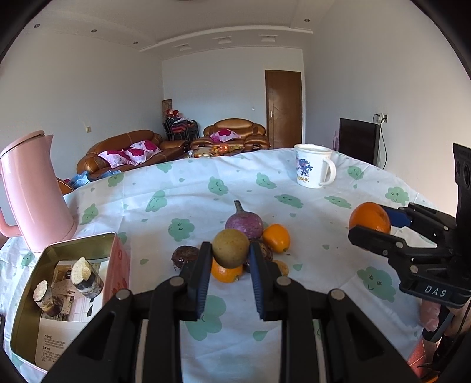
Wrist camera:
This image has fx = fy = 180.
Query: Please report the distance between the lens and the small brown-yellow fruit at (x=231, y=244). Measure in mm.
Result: 110 mm
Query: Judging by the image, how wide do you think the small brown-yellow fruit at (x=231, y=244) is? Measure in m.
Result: 0.023 m
